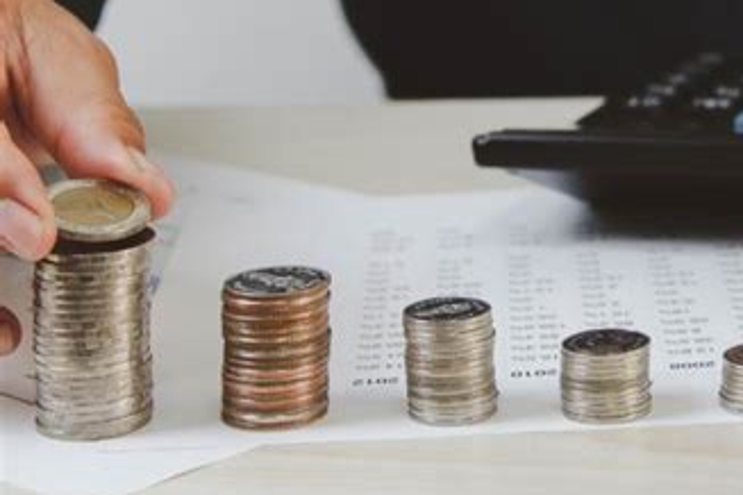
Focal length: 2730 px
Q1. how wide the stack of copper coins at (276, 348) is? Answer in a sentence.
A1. The real-world width of the stack of copper coins at (276, 348) is close to 2.3 cm.

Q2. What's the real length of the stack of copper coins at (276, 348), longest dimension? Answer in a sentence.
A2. The span of the stack of copper coins at (276, 348) along its longest direction is 3.6 cm.

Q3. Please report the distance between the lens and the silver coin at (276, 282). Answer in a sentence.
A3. The distance from the camera to the silver coin at (276, 282) comes out to 62.0 cm.

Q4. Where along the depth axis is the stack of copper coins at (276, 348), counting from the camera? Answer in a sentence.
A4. By my estimate, the stack of copper coins at (276, 348) is 60.7 cm from the camera.

